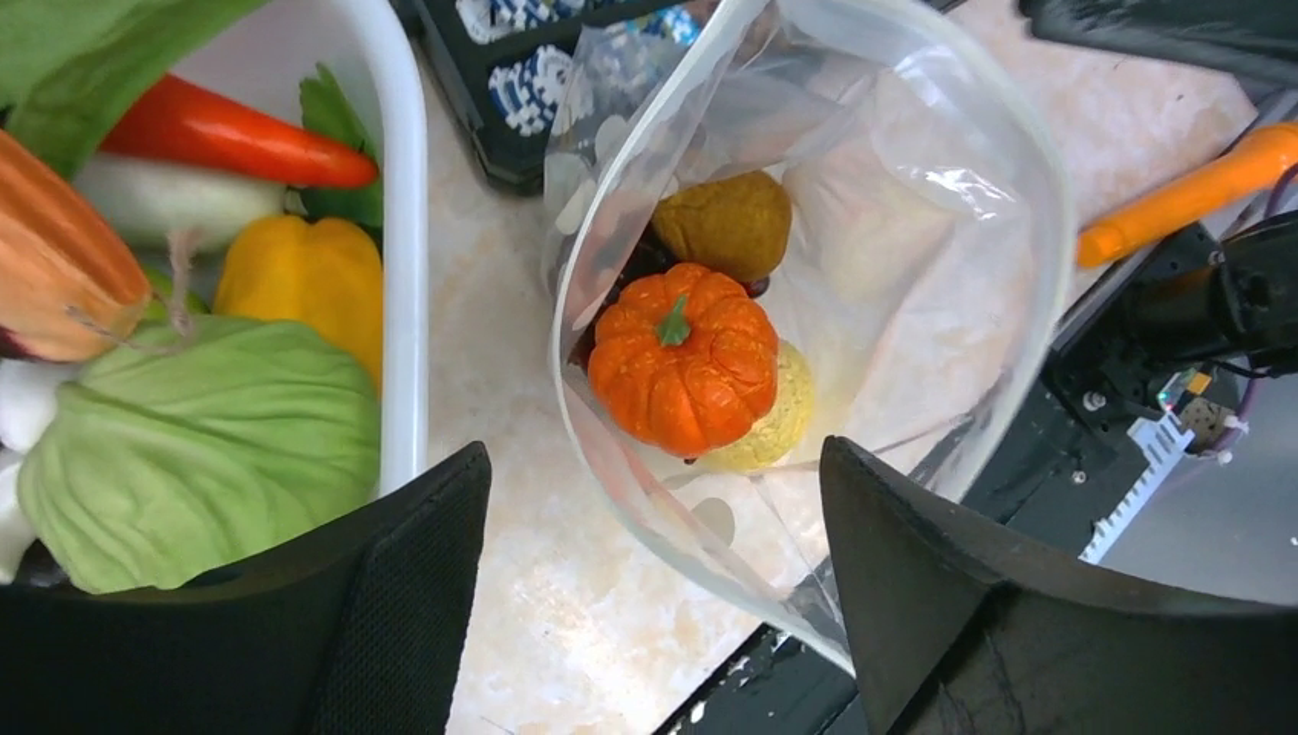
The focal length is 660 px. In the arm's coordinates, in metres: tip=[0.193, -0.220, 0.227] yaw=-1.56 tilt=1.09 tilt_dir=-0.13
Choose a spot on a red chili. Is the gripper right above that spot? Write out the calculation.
Red chili: pixel (187, 126)
Where the gripper would land: (556, 482)
Gap right in the picture ≈ -0.156 m
Gap up in the picture ≈ 0.129 m
Picture right, in the arm's axes = (cos(yaw), sin(yaw)) = (cos(-1.56), sin(-1.56)) = (0.011, -1.000)
Picture up, in the arm's axes = (-sin(yaw), cos(yaw)) = (1.000, 0.011)
Move = gap right × picture right + gap up × picture up = -0.156 × (0.011, -1.000) + 0.129 × (1.000, 0.011) = (0.127, 0.157) m
Target = tip + move = (0.193, -0.220) + (0.127, 0.157) = (0.320, -0.063) m
Length of the move = √(0.127² + 0.157²) = 0.202 m
Lined up (within 0.02 m)? 0.202 ≥ 0.02, so no
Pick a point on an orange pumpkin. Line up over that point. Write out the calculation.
Orange pumpkin: pixel (688, 343)
Where the gripper would land: (556, 482)
Gap right in the picture ≈ 0.038 m
Gap up in the picture ≈ 0.052 m
Picture right, in the arm's axes = (cos(yaw), sin(yaw)) = (cos(-1.56), sin(-1.56)) = (0.011, -1.000)
Picture up, in the arm's axes = (-sin(yaw), cos(yaw)) = (1.000, 0.011)
Move = gap right × picture right + gap up × picture up = 0.038 × (0.011, -1.000) + 0.052 × (1.000, 0.011) = (0.052, -0.037) m
Target = tip + move = (0.193, -0.220) + (0.052, -0.037) = (0.245, -0.257) m
Length of the move = √(0.052² + (-0.037)²) = 0.064 m
Lined up already (within 0.02 m)? 0.064 ≥ 0.02, so no
